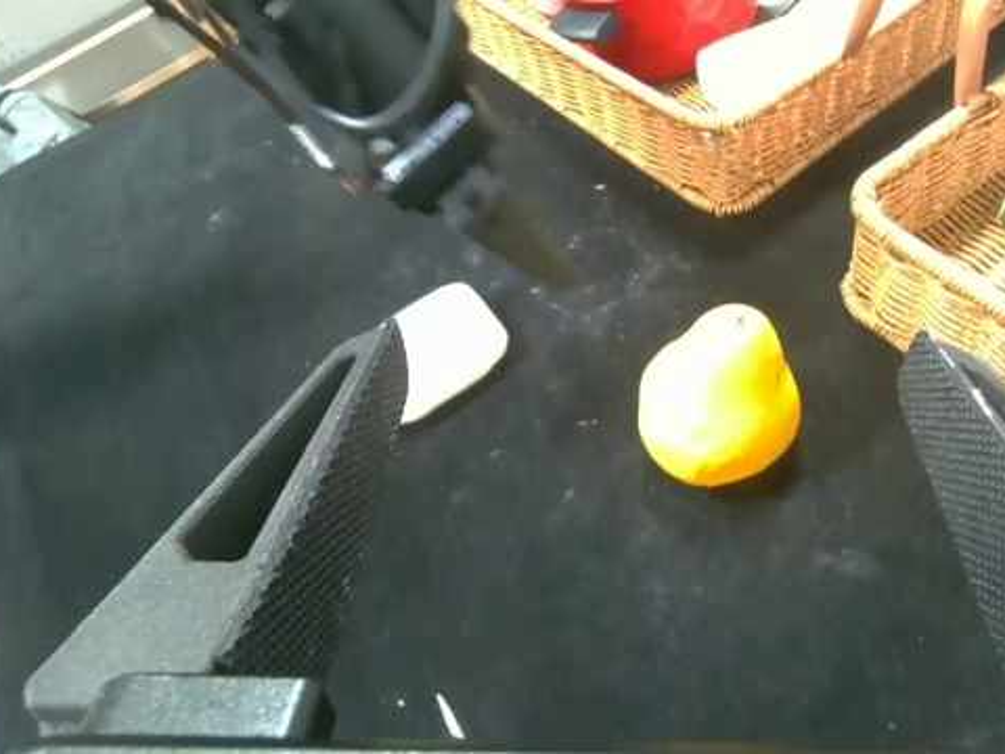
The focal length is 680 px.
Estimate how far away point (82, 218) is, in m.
0.57
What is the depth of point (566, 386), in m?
0.37
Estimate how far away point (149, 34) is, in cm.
208.7
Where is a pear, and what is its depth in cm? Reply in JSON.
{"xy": [719, 394], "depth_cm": 27.9}
